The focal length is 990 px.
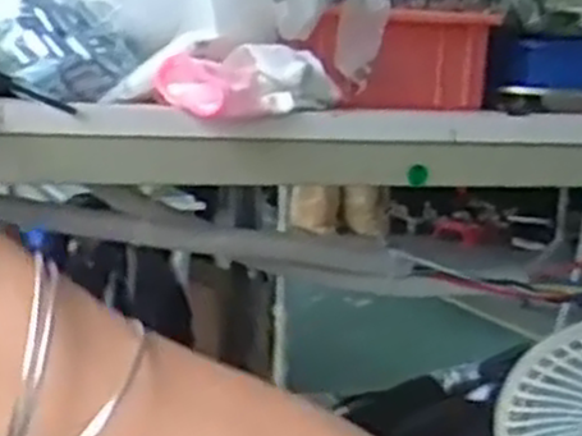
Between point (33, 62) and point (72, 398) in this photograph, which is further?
point (33, 62)

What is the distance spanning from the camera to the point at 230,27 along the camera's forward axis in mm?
647

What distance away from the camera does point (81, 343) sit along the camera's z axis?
289mm

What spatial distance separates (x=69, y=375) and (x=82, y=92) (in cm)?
36.4

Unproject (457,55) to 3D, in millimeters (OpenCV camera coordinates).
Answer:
(121, -119, 742)

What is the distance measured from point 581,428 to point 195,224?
0.399m

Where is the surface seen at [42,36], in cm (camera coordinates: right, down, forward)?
(-15.4, -11.3, 59.9)

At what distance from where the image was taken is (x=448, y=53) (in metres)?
0.737

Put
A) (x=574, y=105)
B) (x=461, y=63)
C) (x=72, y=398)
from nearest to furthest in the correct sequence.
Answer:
(x=72, y=398) < (x=461, y=63) < (x=574, y=105)

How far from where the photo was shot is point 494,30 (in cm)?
76.9

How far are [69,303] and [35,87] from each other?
320 mm

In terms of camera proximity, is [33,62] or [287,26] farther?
[287,26]

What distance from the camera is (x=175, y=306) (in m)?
1.550

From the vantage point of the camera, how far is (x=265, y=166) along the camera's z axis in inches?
26.74

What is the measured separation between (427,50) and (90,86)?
0.253 metres

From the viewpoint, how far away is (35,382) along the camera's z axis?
276 millimetres

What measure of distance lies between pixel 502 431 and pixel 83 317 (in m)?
0.706

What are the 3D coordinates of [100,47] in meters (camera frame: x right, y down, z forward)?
(-0.121, -0.109, 0.617)

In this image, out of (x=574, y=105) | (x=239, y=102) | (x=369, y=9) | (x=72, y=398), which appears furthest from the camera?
(x=574, y=105)

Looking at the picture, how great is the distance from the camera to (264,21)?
0.653 metres

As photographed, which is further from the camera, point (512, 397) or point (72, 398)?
point (512, 397)

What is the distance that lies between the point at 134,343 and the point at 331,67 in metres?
0.428

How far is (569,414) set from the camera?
873 millimetres
